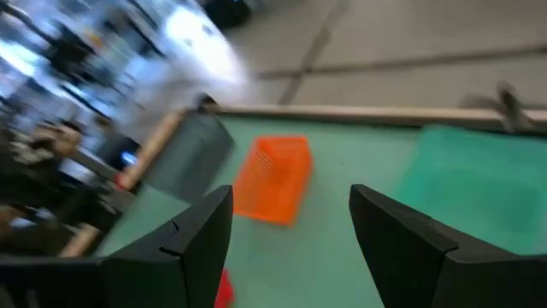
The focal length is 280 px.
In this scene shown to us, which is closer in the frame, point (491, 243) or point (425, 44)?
point (491, 243)

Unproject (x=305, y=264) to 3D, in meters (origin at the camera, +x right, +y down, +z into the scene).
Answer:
(0.044, 0.145, 0.359)

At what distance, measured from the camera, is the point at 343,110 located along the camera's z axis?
1.527 ft

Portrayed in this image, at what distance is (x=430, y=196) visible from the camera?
1.110 feet

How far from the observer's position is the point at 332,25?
1982 mm

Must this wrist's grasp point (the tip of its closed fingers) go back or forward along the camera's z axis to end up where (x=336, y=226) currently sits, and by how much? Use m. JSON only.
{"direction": "forward", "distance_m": 0.261}

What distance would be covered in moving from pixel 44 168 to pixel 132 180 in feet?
0.575

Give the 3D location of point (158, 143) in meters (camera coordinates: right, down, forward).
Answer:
(-0.267, -0.021, 0.656)

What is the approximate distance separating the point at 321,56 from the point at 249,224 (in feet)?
5.378

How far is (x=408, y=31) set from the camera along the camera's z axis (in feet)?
5.222

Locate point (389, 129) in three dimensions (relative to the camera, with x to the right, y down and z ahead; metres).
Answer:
(0.177, -0.034, 0.416)

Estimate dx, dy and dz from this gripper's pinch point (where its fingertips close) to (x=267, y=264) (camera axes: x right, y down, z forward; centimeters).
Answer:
(-1.5, 13.5, 27.1)

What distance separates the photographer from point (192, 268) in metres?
0.064

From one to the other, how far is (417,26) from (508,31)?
43.8cm

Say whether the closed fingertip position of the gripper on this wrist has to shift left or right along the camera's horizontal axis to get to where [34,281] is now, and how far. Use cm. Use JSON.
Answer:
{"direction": "left", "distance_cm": 4.0}

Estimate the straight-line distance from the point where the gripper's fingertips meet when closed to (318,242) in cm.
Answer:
28.2

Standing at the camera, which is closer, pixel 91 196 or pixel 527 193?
pixel 527 193

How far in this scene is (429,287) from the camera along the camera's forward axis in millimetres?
64

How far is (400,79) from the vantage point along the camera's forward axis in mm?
1423

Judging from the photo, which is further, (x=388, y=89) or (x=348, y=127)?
(x=388, y=89)

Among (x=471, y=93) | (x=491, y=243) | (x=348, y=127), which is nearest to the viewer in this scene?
(x=491, y=243)

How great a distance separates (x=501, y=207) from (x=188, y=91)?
2.381 m

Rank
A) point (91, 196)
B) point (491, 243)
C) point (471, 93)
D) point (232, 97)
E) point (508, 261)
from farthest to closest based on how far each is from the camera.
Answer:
1. point (232, 97)
2. point (471, 93)
3. point (91, 196)
4. point (491, 243)
5. point (508, 261)

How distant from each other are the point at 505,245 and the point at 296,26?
2.203 m

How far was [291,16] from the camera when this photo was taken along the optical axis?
2.332 m

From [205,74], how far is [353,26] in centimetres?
129.0

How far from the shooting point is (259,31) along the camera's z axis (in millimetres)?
2436
